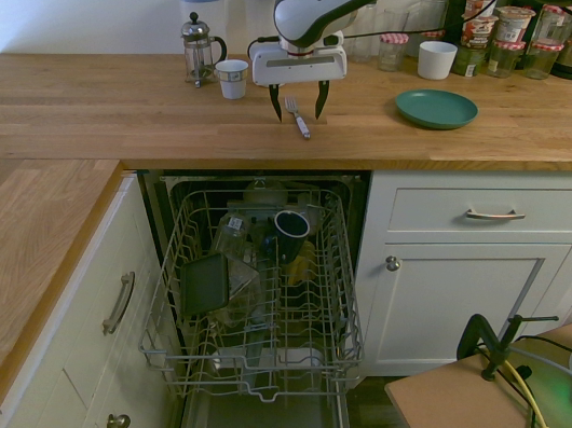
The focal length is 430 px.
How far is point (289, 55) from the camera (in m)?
0.87
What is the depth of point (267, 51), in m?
0.86
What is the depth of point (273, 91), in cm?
92.9
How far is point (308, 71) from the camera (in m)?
0.90
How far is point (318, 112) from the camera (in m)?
0.97
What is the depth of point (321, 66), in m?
0.89
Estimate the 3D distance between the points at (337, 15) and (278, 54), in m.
0.24
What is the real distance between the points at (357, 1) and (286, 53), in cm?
27.0
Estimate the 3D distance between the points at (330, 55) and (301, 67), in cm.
6.4
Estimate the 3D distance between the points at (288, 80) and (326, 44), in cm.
10.9
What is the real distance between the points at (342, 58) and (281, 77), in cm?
13.2
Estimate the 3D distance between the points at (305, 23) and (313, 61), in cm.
21.1
